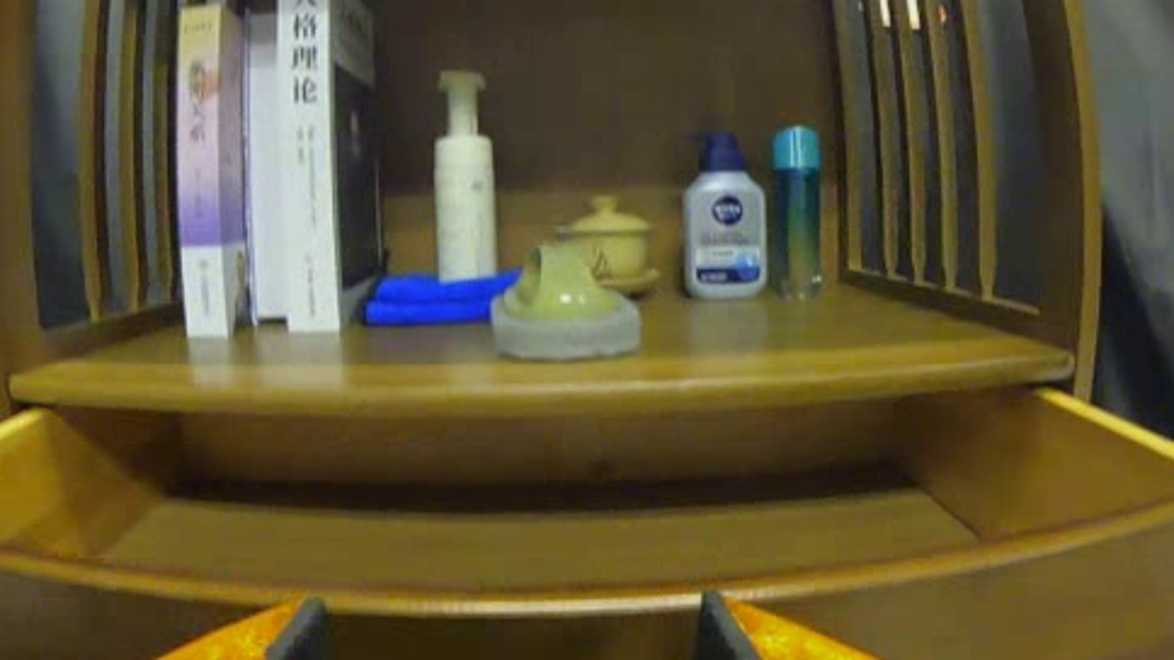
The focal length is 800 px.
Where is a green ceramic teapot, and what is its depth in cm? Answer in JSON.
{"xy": [568, 299], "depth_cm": 38.6}
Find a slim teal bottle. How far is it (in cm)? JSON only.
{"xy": [799, 209], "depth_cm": 57.1}
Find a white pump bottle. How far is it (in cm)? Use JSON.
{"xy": [464, 175], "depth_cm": 56.5}
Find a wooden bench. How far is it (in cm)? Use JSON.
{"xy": [893, 362], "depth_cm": 33.6}
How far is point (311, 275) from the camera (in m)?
0.488
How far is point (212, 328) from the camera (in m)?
0.476
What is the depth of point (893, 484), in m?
0.443
